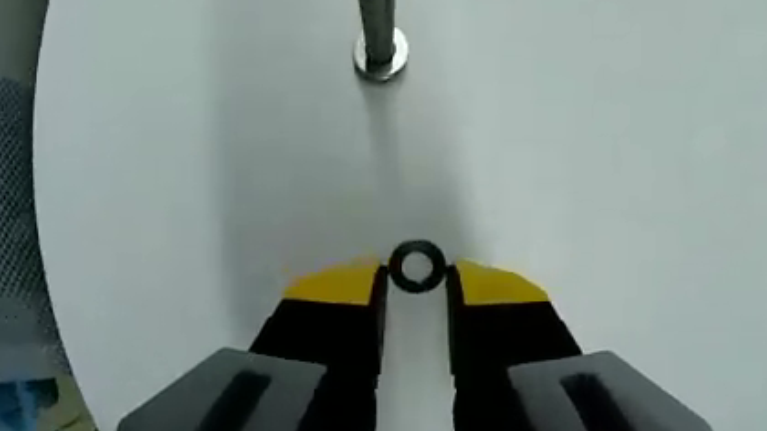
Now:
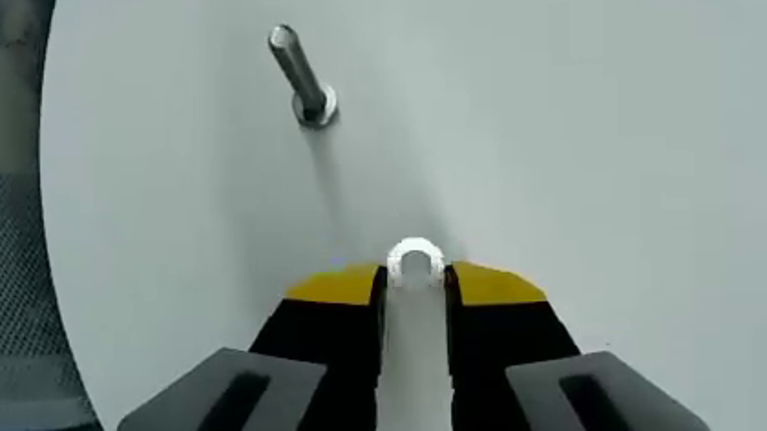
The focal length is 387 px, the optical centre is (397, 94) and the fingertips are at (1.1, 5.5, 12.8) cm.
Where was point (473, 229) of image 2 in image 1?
[502, 223]
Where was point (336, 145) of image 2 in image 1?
[398, 107]
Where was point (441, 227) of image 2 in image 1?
[467, 220]
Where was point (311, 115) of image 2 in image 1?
[374, 67]
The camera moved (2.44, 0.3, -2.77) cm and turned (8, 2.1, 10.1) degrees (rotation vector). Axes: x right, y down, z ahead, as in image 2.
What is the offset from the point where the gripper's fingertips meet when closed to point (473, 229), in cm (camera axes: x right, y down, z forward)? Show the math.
In image 1: (502, 223)
Lens distortion: too large to triangulate
Depth ≈ 15.8 cm
Right of the camera ≈ 3.3 cm
Down from the camera ≈ 5.8 cm
Offset = (right, down, depth) - fingertips = (3.3, 5.8, 15.8) - (1.1, 5.5, 12.8) = (2.2, 0.3, 3.0) cm
Between the fingers? no
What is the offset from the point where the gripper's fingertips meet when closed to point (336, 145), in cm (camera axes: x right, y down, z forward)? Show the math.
In image 1: (398, 107)
Lens distortion: small
Corrected for the turn = (398, 107) rotated by (-8, -2.1, -10.1) degrees = (391, 162)
Parallax in x = 391 - 336 = 55 px
Pixels from centre = 391 - 397 = -6 px
Depth = (focal length × move right - pixels from centre × move ahead) / parallax = (387 × 2.44 - (-6) × (-2.77)) / 55 = (944.28 - 16.62) / 55 = 927.66 / 55 = 16.9 cm
Right of the camera = (x - centre x) × depth / focal length = (336 - 397) × 16.9 / 387 = -2.7 cm
Down from the camera = (y - centre y) × depth / focal length = (145 - 94) × 16.9 / 387 = 2.2 cm
Offset = (right, down, depth) - fingertips = (-2.7, 2.2, 16.9) - (1.1, 5.5, 12.8) = (-3.8, -3.3, 4.1) cm
Between the fingers? no
